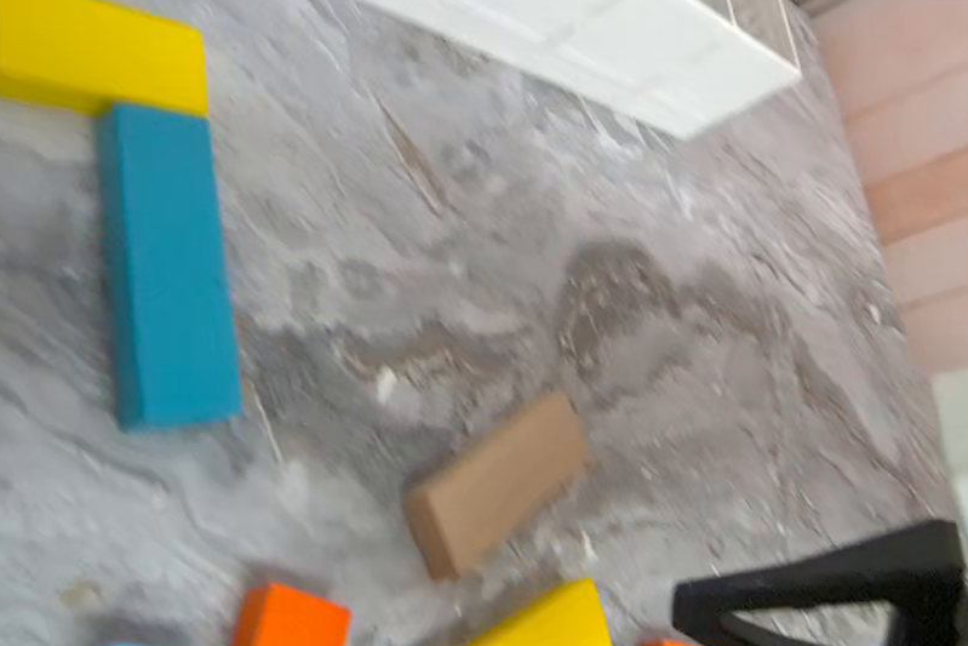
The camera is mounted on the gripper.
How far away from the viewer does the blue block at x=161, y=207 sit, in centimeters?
About 24 cm.
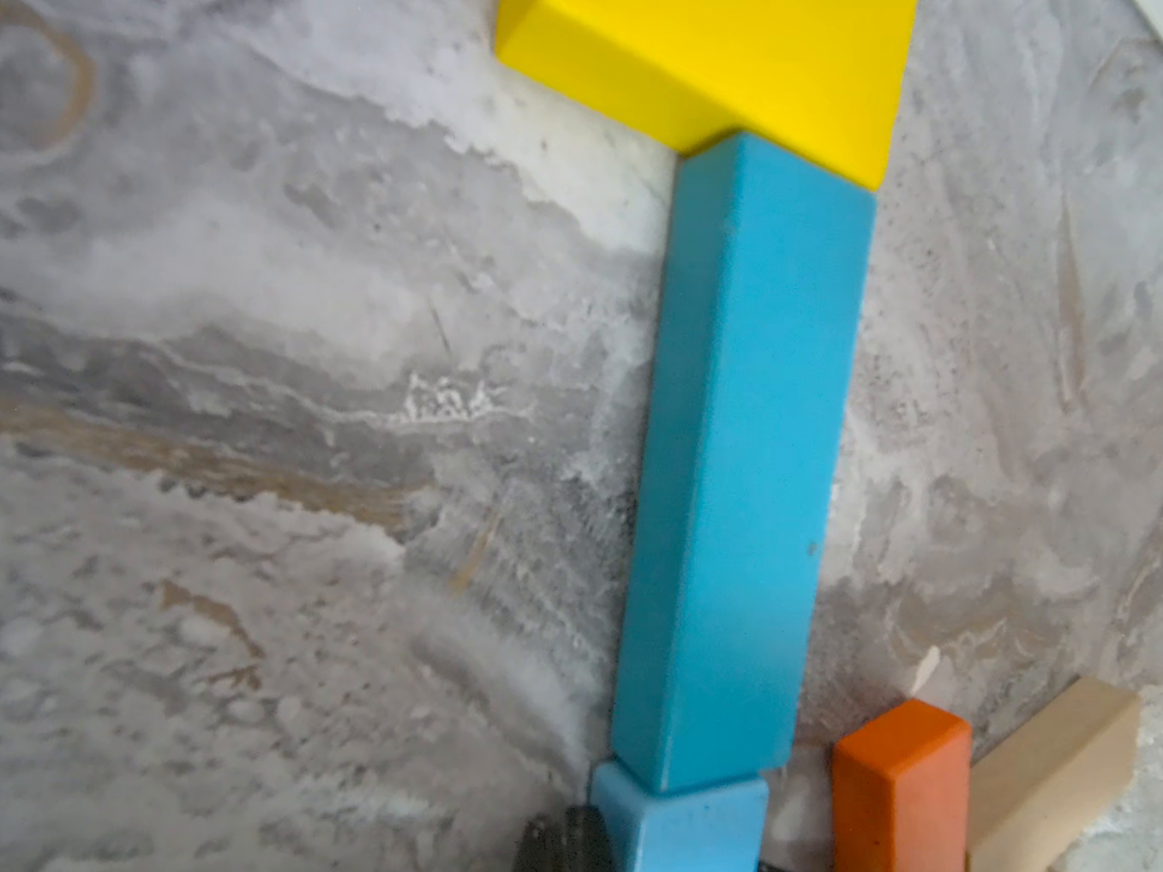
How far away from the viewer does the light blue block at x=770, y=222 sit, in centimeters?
About 8 cm.
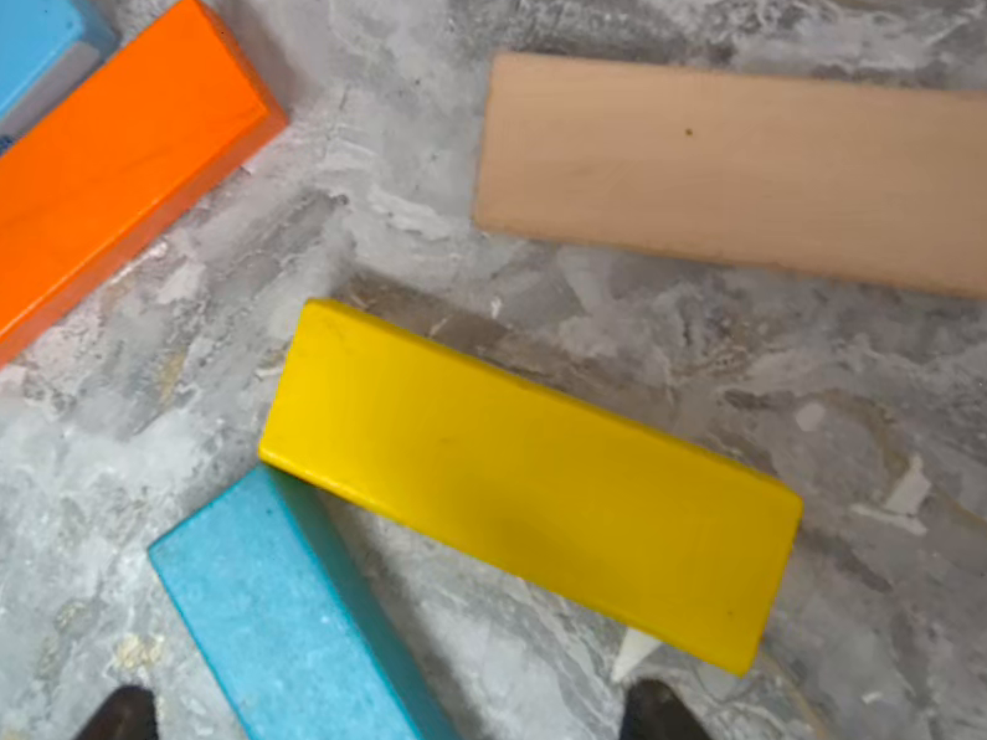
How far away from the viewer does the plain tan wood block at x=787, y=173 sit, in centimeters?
About 14 cm.
